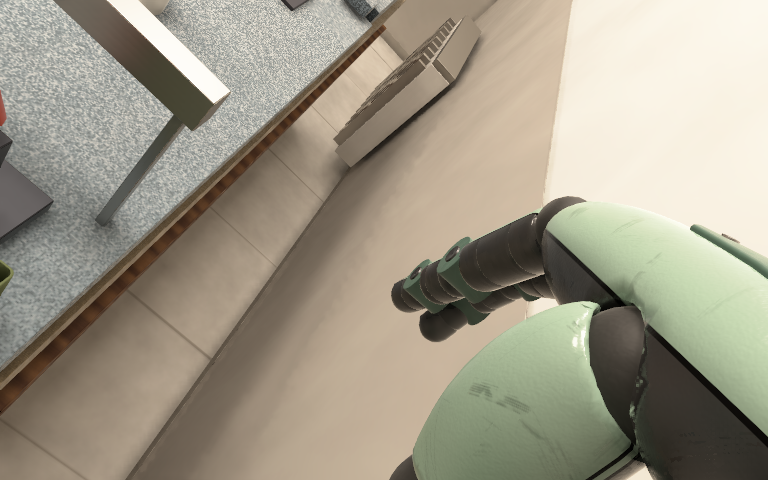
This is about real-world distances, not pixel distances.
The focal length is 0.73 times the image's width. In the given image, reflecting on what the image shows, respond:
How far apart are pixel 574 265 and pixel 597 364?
0.078ft

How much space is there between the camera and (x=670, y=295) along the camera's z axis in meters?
0.07

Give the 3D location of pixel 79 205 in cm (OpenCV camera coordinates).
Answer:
(-39.9, -4.5, 73.7)

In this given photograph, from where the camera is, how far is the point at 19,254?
2.159ft

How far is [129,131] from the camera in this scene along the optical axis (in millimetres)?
845

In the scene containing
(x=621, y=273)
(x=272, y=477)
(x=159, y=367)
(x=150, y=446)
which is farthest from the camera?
(x=159, y=367)

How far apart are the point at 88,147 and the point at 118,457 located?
938 millimetres

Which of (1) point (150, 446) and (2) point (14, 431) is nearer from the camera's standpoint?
(2) point (14, 431)

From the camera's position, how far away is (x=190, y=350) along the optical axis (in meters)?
1.66

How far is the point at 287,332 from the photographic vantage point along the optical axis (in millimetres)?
1268

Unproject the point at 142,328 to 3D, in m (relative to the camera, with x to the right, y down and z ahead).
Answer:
(-0.683, 0.250, 1.590)

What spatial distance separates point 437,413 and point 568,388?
2.2 cm

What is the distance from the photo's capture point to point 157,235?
2.879 ft

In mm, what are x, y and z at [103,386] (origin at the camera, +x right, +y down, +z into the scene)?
(-723, 377, 1448)

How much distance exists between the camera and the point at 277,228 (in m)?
2.13

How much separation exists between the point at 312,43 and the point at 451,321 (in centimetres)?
124.3

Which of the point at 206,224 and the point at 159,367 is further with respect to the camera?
the point at 206,224

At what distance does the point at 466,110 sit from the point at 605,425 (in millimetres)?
1588

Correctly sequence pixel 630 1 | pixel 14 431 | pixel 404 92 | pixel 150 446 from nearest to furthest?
pixel 630 1 < pixel 14 431 < pixel 150 446 < pixel 404 92

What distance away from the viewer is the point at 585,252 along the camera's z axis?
9.3cm

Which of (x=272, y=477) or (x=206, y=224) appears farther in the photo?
(x=206, y=224)

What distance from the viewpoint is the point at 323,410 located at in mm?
806

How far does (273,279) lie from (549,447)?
1883 mm
